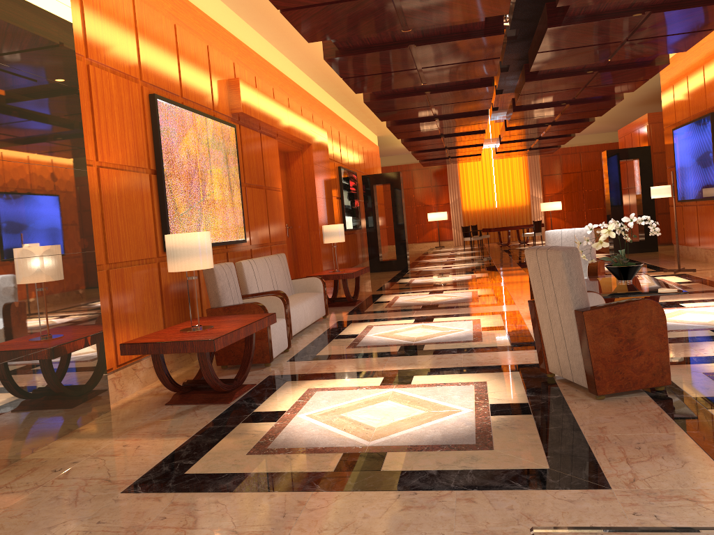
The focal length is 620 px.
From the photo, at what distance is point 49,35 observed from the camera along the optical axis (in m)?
4.26

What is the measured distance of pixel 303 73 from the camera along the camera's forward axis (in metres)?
11.6

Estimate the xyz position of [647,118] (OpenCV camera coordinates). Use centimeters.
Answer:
(766, -329, 1629)

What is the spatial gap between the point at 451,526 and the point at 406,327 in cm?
468

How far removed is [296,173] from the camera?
11004mm

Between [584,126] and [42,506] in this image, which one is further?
[584,126]

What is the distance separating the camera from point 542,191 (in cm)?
2609

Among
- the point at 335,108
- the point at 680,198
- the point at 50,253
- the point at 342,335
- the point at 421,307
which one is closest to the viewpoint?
the point at 50,253

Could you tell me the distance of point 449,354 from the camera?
5.51 metres

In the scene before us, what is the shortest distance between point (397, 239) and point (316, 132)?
4978mm

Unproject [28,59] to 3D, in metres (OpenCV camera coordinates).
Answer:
(-2.14, -1.20, 4.03)

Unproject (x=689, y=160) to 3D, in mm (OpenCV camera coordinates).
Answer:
(6147, -1520, 11407)

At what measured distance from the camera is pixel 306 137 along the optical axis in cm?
1061

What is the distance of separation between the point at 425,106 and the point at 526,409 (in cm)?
831

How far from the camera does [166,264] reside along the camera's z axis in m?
5.72

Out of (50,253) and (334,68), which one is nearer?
(50,253)

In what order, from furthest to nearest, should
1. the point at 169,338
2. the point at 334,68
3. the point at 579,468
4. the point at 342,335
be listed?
1. the point at 334,68
2. the point at 342,335
3. the point at 169,338
4. the point at 579,468

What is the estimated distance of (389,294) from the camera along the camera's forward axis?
34.8 ft

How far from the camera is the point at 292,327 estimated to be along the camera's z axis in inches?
268

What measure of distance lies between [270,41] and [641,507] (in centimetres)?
860

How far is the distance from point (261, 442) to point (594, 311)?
7.05 feet

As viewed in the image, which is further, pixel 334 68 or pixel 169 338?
pixel 334 68

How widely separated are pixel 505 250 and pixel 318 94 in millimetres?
10125
